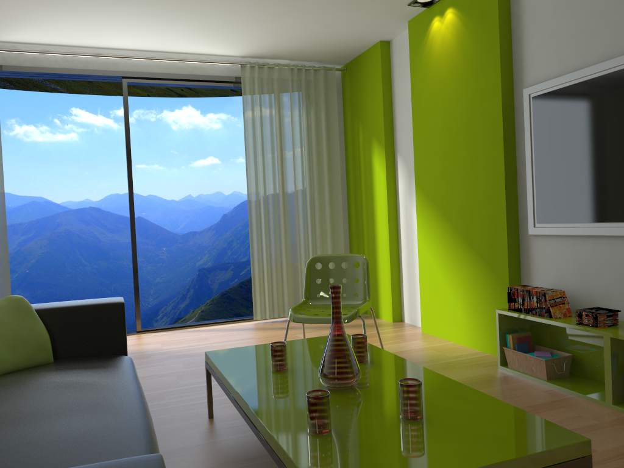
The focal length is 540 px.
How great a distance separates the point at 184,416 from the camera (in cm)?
286

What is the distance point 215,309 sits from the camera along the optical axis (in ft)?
37.6

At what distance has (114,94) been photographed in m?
10.9

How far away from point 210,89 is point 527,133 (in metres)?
8.99

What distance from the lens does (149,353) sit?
4334mm

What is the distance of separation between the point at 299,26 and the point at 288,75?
3.15ft

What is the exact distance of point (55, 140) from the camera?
10388 mm

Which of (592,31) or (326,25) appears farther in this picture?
(326,25)

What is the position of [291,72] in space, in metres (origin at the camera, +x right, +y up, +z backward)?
(-0.21, 1.65, -5.55)

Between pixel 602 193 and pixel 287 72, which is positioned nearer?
pixel 602 193

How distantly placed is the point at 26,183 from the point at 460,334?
9.02 meters

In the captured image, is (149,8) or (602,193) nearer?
(602,193)

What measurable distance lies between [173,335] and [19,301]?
2.45 metres

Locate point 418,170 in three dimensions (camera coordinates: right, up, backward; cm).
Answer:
(89, 53, -453)

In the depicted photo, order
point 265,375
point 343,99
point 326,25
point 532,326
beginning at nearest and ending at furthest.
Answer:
point 265,375 → point 532,326 → point 326,25 → point 343,99

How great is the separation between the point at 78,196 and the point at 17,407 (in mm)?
9404

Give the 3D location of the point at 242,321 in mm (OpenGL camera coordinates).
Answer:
(-707, -886, -5474)

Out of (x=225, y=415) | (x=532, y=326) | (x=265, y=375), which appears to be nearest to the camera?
(x=265, y=375)

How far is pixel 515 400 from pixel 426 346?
1269 mm

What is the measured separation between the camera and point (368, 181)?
5.39m

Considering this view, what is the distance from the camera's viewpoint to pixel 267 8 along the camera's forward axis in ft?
13.6

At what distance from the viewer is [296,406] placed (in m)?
1.92

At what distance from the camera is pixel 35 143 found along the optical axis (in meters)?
10.2
